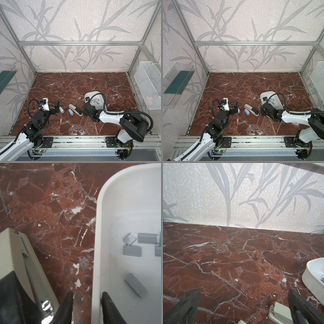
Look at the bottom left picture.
- What is the remaining forward travel for the fingers to reach the beige stapler @ <9, 253>?
- 40mm.
- What is the distance that the fingertips are from the white tray @ <100, 219>?
- 75mm.
- Determine whether the beige stapler @ <9, 253> is positioned to the right of the gripper in the frame. Return a boolean.
- False
